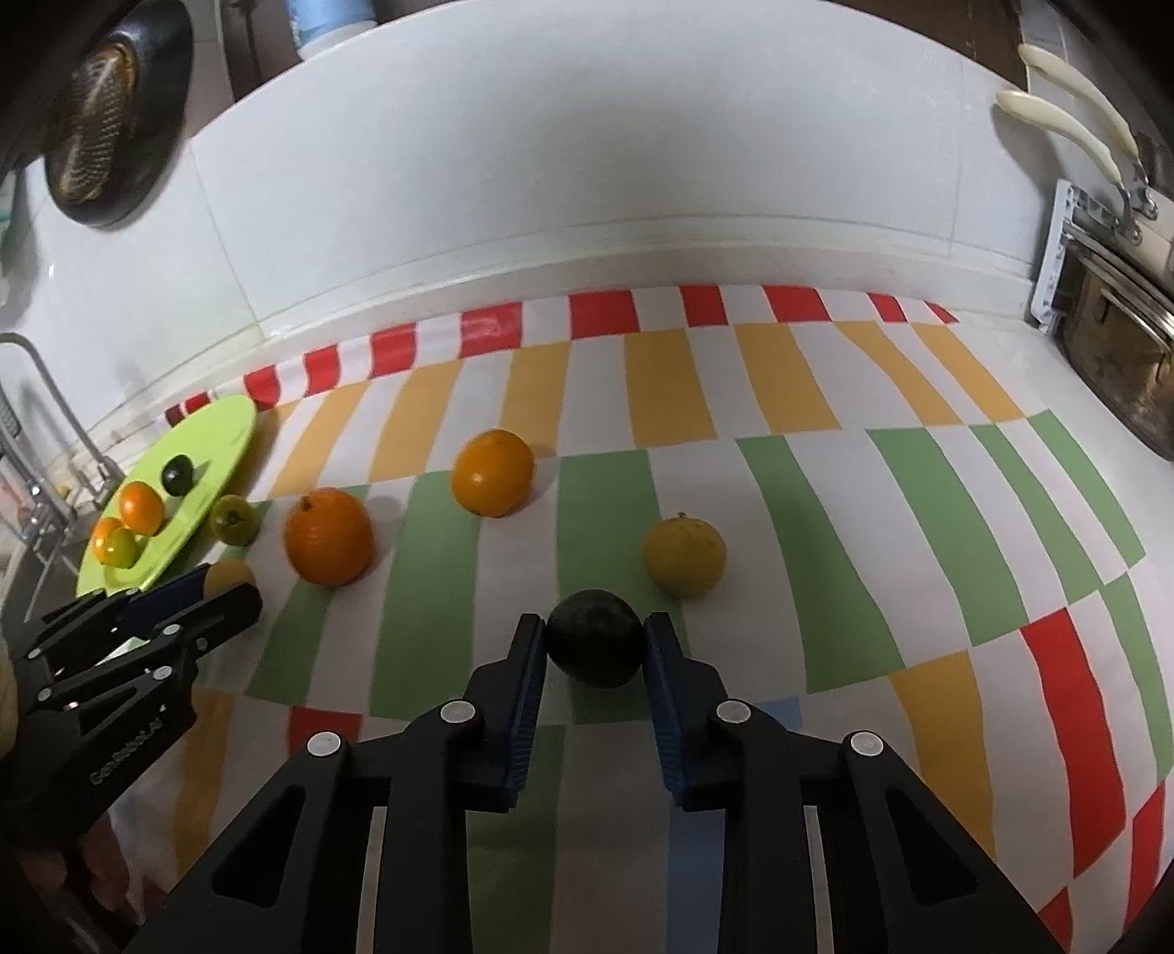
In the frame, is the green fruit at (234, 521) to the right or to the left of the small yellow fruit at (682, 548)? Left.
Does the small yellow fruit at (682, 548) measure wider than 3.7cm? No.
